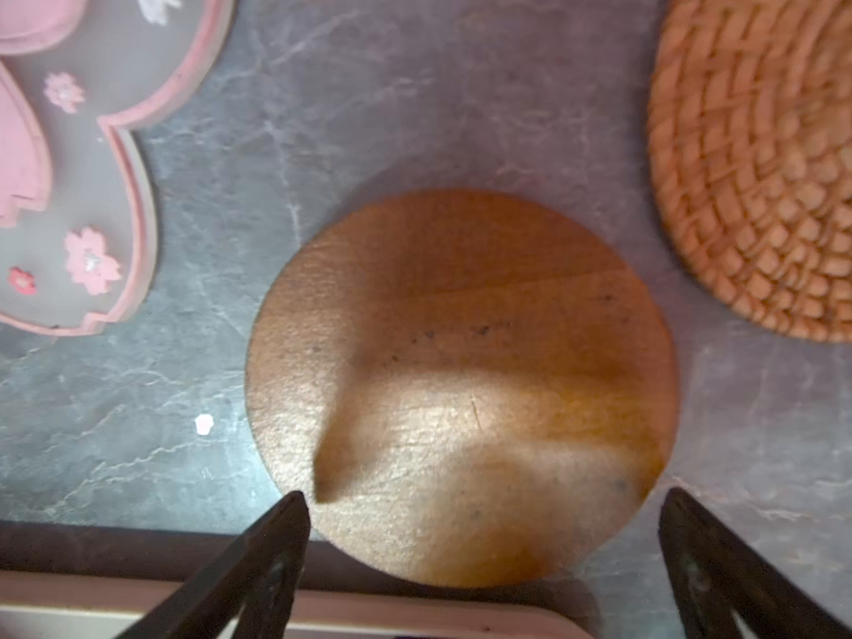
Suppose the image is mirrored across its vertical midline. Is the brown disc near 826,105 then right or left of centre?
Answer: left
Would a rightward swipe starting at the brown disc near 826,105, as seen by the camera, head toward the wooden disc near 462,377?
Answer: no
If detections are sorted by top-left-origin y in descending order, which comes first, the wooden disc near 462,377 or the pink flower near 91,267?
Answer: the wooden disc
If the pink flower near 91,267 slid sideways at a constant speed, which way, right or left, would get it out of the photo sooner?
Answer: left
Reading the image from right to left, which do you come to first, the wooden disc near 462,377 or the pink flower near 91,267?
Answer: the wooden disc
